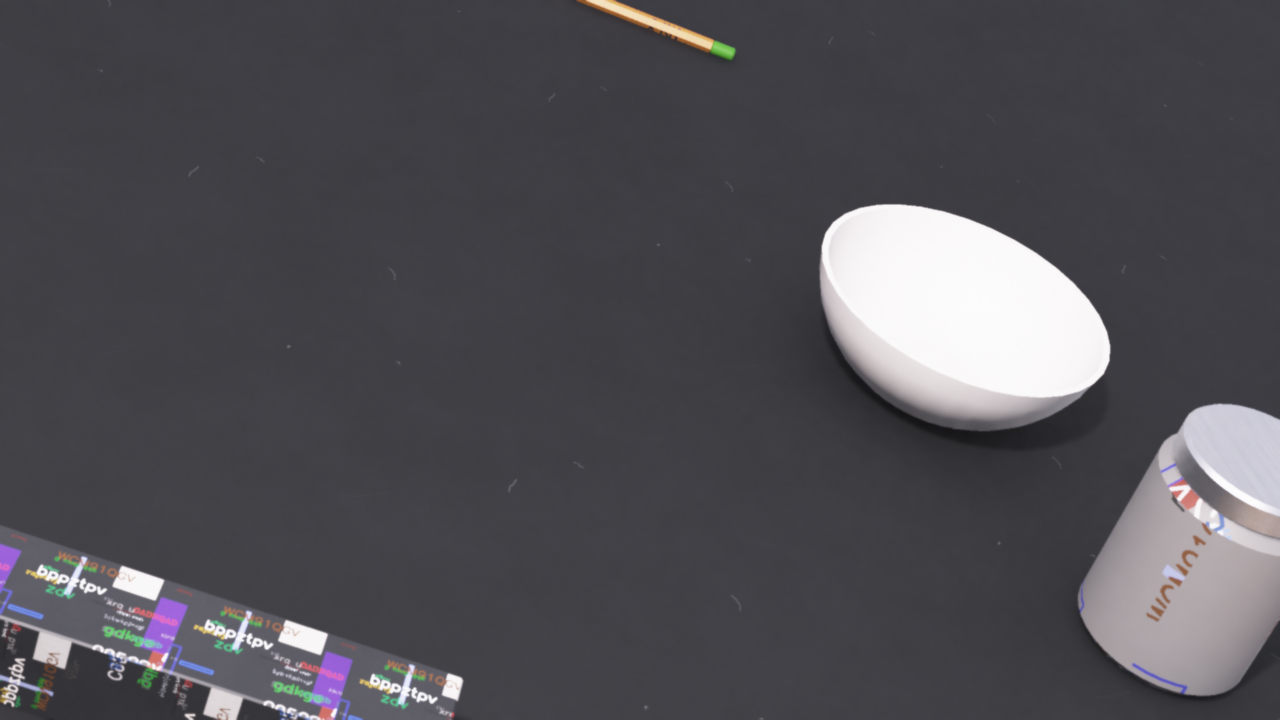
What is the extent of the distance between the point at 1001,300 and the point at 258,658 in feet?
1.739

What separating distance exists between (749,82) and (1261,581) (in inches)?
19.68

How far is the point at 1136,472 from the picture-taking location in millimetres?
1240

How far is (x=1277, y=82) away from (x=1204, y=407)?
662 mm

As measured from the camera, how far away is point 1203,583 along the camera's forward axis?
1064 mm

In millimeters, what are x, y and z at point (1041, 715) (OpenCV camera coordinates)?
(173, 153, 1063)

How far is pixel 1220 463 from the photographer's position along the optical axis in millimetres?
1056

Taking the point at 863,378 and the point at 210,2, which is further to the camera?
the point at 210,2

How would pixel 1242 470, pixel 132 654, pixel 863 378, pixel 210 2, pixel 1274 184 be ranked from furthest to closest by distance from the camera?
pixel 1274 184
pixel 210 2
pixel 863 378
pixel 1242 470
pixel 132 654

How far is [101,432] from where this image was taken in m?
1.010

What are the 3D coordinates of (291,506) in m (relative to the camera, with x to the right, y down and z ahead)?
(-0.143, 0.060, 1.012)

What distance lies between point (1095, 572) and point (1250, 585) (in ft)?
0.259

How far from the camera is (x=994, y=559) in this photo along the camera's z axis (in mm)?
1142

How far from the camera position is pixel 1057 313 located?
1.260 meters

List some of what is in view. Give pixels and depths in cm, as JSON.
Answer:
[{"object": "bowl", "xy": [956, 319], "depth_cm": 127.7}]

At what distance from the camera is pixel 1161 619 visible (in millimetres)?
1080

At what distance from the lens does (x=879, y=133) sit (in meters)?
1.440
